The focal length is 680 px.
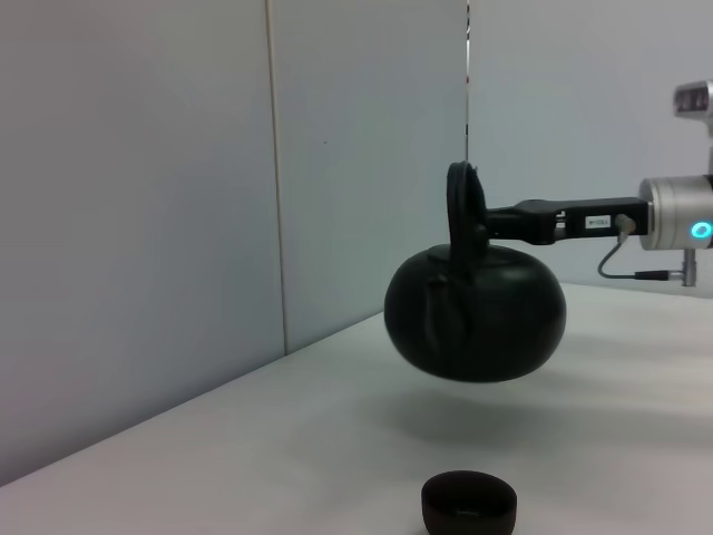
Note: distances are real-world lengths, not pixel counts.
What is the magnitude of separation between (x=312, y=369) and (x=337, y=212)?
0.183 metres

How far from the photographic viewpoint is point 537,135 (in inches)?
36.26

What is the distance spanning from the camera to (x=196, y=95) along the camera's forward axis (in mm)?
563

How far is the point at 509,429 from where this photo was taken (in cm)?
50.8

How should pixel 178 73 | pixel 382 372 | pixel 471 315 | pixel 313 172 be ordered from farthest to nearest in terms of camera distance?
pixel 313 172, pixel 382 372, pixel 178 73, pixel 471 315

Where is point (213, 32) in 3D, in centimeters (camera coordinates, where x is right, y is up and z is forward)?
(-11.3, 19.8, 57.1)

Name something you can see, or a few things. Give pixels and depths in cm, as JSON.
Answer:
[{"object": "grey panelled wall", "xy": [168, 222], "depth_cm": 55.5}]

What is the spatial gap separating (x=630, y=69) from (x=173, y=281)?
24.27 inches

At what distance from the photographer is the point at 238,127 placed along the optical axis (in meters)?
0.605

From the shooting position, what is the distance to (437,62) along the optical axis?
879 millimetres

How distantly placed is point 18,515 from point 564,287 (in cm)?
70.6

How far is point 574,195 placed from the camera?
0.909 metres

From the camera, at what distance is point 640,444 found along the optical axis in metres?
0.478

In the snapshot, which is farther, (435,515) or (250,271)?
(250,271)

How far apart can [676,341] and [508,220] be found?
12.47 inches

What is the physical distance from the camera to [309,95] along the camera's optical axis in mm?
679

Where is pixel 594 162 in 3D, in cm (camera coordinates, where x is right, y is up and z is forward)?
(31.8, 14.0, 88.6)

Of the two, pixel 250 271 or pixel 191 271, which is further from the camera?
pixel 250 271
